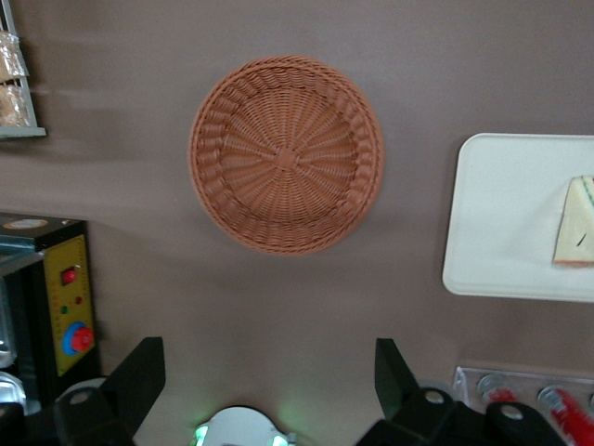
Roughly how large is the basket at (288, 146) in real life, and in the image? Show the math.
True size: about 29.0 cm
Opposite edges: (285, 56), (285, 254)
Apparent size = 254 - 56 = 198 px
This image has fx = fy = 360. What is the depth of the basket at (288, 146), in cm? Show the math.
Depth = focal length * true size / apparent size = 360 * 29.0 / 198 = 52.7 cm
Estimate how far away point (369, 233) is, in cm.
60.7
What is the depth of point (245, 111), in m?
0.565
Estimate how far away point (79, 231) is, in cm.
63.1
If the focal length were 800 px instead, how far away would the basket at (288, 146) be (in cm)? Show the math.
Depth = focal length * true size / apparent size = 800 * 29.0 / 198 = 117.2 cm
